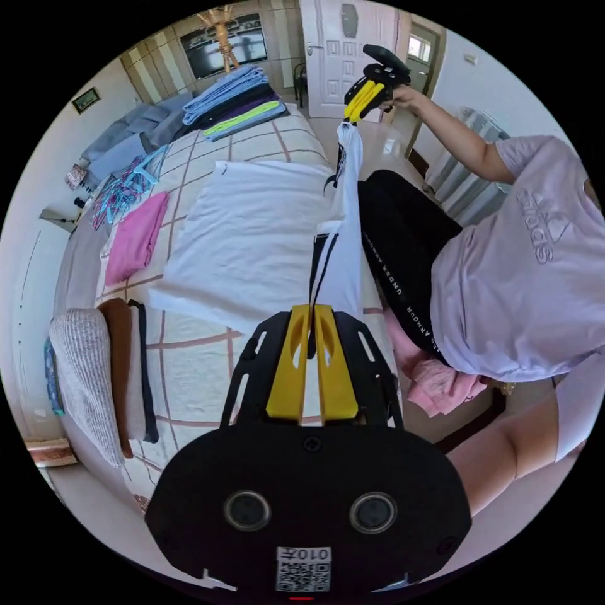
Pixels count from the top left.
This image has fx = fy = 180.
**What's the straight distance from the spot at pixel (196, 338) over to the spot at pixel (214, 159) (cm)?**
69.1 centimeters.

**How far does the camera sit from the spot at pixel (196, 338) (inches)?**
14.6 inches.

